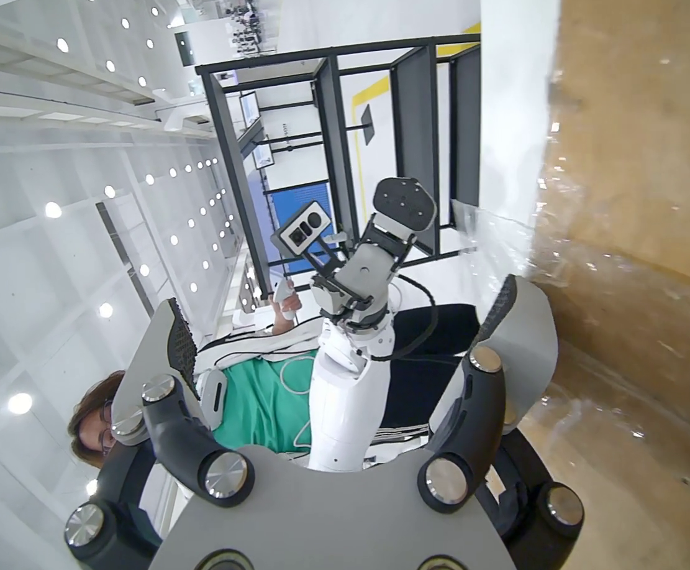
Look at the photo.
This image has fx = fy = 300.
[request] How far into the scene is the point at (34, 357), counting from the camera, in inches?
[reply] That's 104.7 in.
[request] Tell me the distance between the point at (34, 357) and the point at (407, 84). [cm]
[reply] roughly 376.9 cm
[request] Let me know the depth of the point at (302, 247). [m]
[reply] It's about 0.323 m away.
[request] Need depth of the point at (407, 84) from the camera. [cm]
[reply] It's roughly 116.3 cm from the lens.
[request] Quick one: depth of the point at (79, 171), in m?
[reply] Around 3.386 m.
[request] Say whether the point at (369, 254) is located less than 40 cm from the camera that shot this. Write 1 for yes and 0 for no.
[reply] 1
